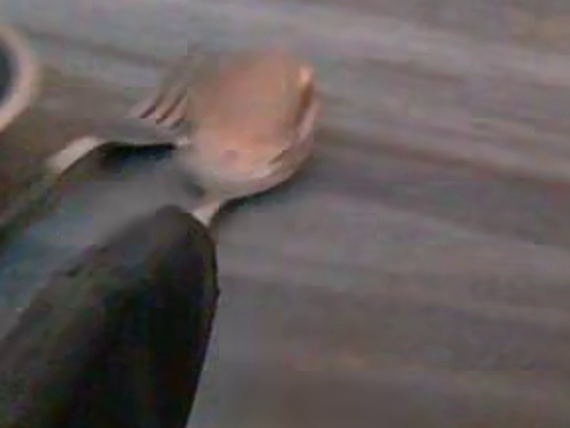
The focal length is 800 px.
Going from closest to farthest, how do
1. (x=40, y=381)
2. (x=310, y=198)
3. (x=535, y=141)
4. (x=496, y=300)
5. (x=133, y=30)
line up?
(x=40, y=381), (x=496, y=300), (x=310, y=198), (x=535, y=141), (x=133, y=30)

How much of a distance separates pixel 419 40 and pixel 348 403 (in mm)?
234

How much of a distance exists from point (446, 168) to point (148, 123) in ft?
0.329

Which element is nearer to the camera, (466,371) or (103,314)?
(103,314)

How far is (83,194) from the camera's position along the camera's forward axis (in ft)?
0.782

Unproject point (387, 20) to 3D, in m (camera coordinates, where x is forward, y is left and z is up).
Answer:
(0.391, -0.051, 0.095)

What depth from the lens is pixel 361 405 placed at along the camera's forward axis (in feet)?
0.591

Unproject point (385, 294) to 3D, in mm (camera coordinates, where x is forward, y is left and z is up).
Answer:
(214, -27, -22)

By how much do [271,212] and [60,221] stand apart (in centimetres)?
5.8

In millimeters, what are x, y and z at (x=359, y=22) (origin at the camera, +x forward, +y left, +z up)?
(384, -36, 92)

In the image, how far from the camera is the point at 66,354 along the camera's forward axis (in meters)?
0.070

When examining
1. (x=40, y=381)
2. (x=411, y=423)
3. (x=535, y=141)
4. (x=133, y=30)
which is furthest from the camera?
(x=133, y=30)

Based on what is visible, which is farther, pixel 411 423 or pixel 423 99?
pixel 423 99

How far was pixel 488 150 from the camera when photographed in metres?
0.286

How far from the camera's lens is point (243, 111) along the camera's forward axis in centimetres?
27.1

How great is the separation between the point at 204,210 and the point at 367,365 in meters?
0.074

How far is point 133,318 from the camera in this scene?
0.259ft

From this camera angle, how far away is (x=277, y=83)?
0.282 metres

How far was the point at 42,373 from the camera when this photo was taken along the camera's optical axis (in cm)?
6.9

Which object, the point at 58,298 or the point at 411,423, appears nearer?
the point at 58,298

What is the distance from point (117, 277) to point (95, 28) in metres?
0.279

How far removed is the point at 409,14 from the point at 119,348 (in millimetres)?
352

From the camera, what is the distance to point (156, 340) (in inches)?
3.30
